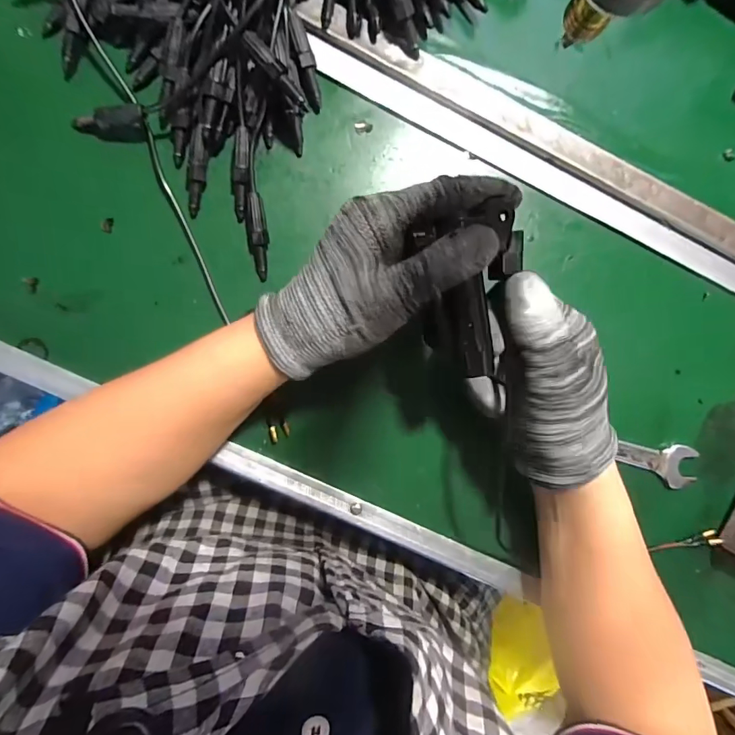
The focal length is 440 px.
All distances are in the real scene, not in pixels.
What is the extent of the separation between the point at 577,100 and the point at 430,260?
202mm

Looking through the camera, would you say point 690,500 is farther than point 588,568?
Yes

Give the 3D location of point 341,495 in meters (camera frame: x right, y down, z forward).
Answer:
(-0.018, 0.088, 0.309)

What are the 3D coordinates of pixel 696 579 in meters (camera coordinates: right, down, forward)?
(0.243, 0.157, 0.328)

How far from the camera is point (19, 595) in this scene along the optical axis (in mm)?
206

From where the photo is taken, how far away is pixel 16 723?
14.2 centimetres

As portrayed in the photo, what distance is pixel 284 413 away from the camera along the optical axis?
30.8 cm

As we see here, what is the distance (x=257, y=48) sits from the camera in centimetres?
24.8

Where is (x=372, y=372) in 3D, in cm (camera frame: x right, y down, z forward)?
(0.3, 0.4, 30.9)

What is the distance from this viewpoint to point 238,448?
300 mm

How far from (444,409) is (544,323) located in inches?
4.49

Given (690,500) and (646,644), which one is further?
(690,500)

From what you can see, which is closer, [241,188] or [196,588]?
[196,588]

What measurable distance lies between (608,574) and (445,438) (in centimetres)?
12.3

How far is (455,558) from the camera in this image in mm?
316

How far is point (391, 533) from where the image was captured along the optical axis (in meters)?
0.31

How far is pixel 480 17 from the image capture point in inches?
11.31

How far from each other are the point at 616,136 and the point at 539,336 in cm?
19.1

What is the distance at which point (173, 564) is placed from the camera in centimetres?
22.8

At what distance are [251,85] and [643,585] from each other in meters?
0.38

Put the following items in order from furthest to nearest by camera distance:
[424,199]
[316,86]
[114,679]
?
[316,86] → [424,199] → [114,679]

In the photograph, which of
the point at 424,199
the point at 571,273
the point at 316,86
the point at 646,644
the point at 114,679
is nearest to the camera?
the point at 114,679

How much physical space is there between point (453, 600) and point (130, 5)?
48.7cm
